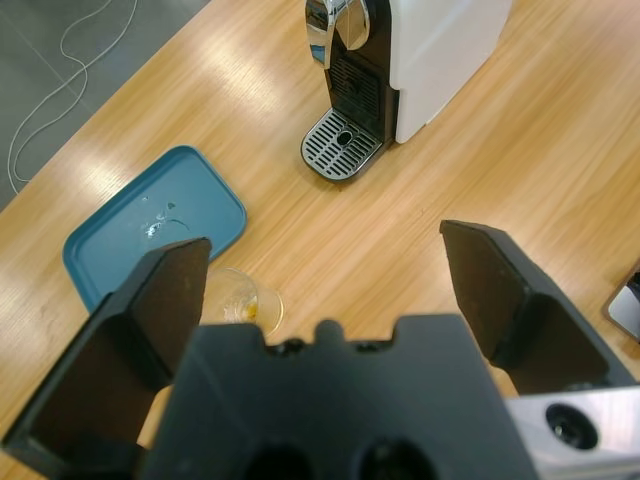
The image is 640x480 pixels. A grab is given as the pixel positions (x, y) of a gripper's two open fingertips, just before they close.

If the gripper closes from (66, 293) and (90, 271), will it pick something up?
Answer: Yes

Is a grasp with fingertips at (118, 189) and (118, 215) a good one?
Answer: No

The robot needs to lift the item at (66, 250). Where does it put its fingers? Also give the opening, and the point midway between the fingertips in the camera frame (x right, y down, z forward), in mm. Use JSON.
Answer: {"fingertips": [[108, 196], [127, 208]], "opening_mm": 40, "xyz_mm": [-292, -80, 415]}

